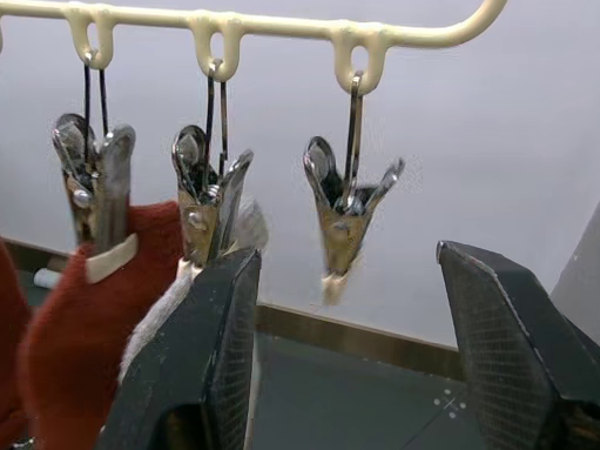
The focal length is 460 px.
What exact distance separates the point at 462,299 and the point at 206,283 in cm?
5.2

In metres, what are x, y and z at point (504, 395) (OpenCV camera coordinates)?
(0.033, 0.027, 0.073)

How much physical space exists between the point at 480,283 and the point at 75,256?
0.532 feet

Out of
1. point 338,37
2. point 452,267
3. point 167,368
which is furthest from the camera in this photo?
point 338,37

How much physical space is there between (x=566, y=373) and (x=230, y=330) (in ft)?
0.162

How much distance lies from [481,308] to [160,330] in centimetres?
5.6

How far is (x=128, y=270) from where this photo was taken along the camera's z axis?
0.650ft

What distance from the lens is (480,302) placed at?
8.3 centimetres

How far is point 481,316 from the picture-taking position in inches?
3.26

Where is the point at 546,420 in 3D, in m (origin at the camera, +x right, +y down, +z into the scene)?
(0.034, 0.027, 0.062)

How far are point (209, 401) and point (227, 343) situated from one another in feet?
0.035

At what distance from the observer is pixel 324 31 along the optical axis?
0.570ft

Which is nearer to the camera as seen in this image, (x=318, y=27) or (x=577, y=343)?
(x=577, y=343)

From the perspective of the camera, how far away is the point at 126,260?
19.7cm

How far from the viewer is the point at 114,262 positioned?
0.193 metres

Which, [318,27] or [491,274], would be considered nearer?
[491,274]

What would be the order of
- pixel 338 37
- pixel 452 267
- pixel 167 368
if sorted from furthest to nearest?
pixel 338 37 > pixel 452 267 > pixel 167 368

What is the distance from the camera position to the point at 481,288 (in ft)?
0.271

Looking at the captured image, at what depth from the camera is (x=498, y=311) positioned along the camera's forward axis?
76 mm

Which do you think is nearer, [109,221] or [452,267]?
[452,267]

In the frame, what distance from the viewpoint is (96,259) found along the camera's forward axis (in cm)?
18.8

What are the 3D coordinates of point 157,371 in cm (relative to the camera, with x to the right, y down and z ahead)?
(-2.0, 2.1, 6.5)
